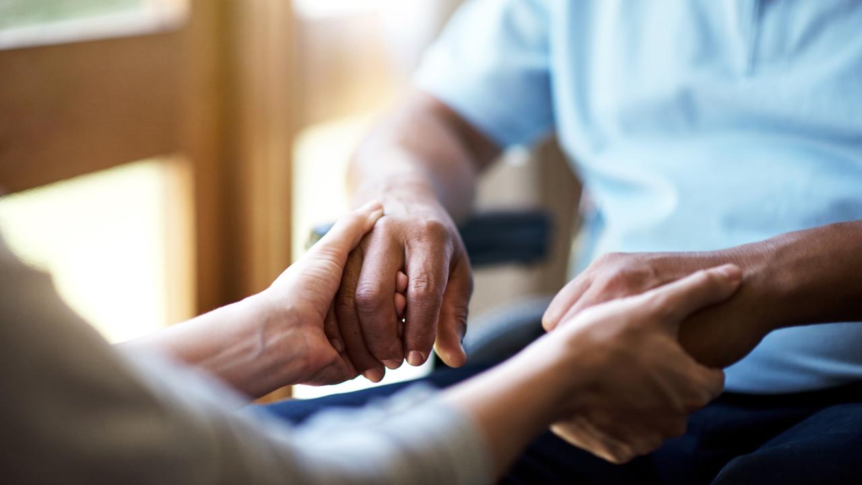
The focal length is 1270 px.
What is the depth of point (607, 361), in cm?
83.3
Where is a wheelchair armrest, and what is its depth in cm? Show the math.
Location: (495, 236)
Edges: (311, 236), (551, 236)
Apparent size = 551 - 311 = 240 px
True size ≈ 24.0 cm
Depth = focal length · true size / apparent size = 1270 · 24.0 / 240 = 127.0 cm
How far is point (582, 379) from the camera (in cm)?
82.6
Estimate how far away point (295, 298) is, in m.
0.969
